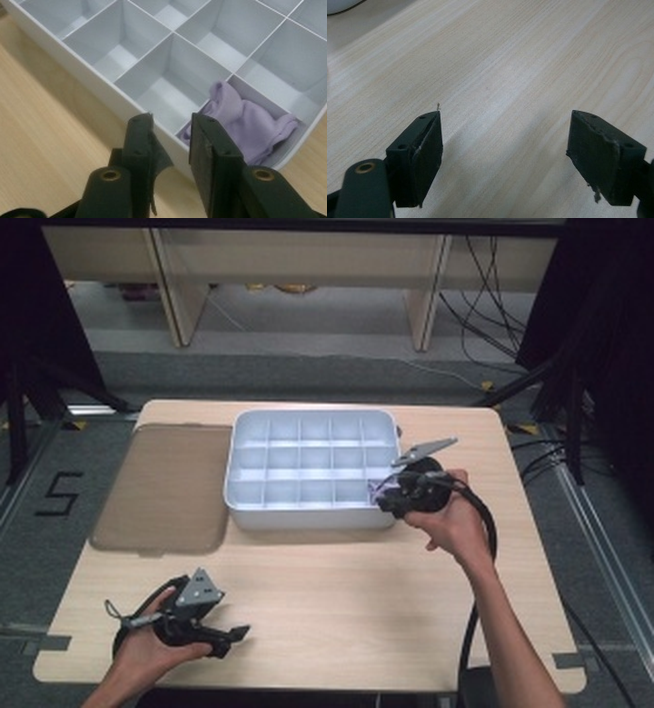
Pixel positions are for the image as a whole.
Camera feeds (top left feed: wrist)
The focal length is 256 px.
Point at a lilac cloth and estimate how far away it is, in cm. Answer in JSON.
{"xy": [245, 123], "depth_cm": 19.0}
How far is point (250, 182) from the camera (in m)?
0.07
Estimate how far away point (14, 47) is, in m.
0.28
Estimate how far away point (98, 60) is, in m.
0.27
